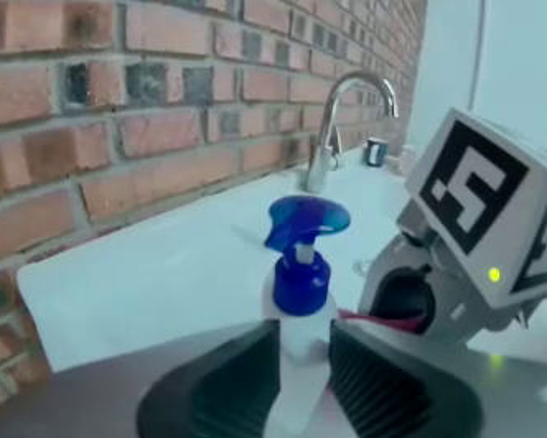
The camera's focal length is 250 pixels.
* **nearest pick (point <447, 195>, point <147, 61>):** point <447, 195>
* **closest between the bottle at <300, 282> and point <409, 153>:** bottle at <300, 282>
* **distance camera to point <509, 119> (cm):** 106.1
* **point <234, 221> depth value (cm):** 39.5
